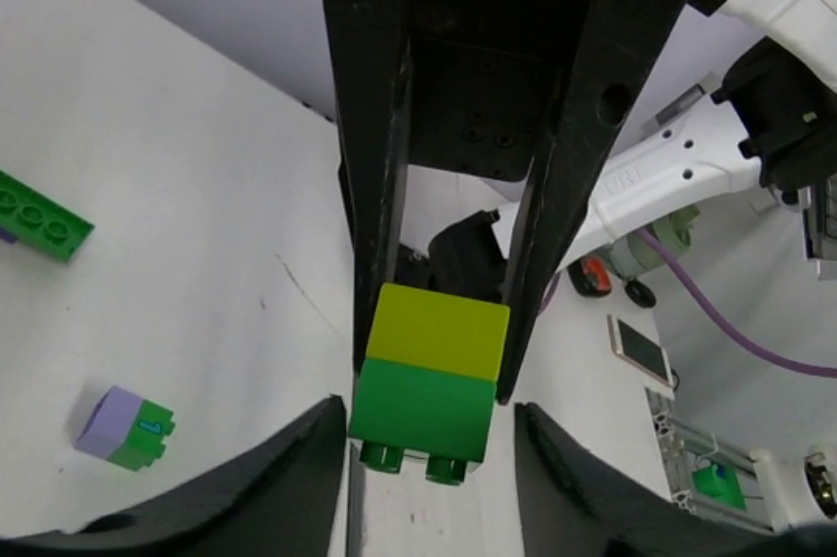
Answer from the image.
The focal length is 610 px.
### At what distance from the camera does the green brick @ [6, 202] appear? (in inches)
14.8 inches

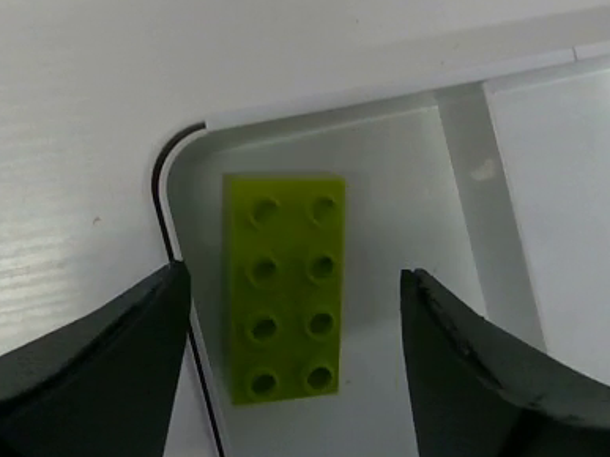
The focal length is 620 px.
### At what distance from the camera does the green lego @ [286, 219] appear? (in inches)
7.2 inches

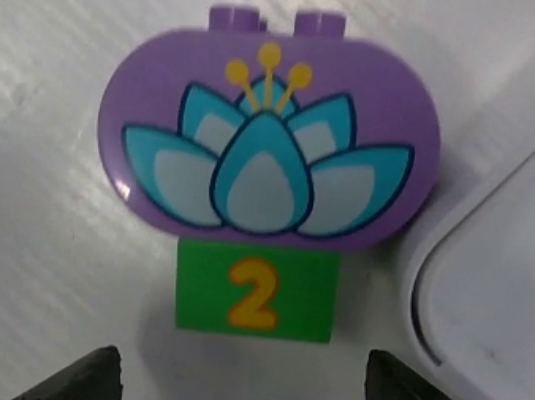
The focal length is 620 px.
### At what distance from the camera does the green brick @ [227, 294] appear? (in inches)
4.9 inches

